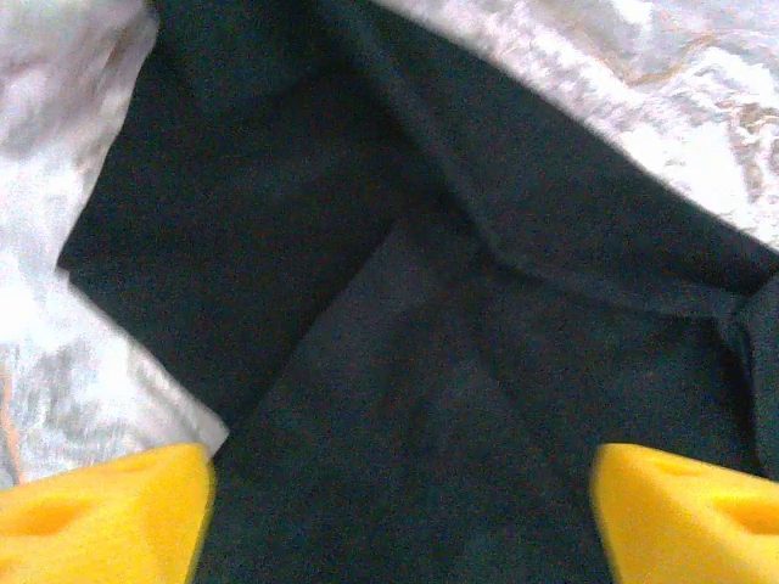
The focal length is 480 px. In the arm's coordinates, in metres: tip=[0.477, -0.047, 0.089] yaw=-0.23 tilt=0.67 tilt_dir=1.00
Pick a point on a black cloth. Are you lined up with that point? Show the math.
Black cloth: at (426, 295)
Going straight down, the gripper lands at: (355, 437)
Error right in the image ≈ 0.024 m
Error up in the image ≈ 0.047 m
Image right, in the arm's axes = (cos(yaw), sin(yaw)) = (cos(-0.23), sin(-0.23)) = (0.974, -0.228)
Image up, in the arm's axes = (-sin(yaw), cos(yaw)) = (0.228, 0.974)
Move = error right × image right + error up × image up = 0.024 × (0.974, -0.228) + 0.047 × (0.228, 0.974) = (0.034, 0.040) m
New position = tip + move = (0.477, -0.047) + (0.034, 0.040) = (0.511, -0.007) m
Distance to move = √(0.034² + 0.040²) = 0.052 m
Lined up (within 0.02 m)? 0.052 ≥ 0.02, so no
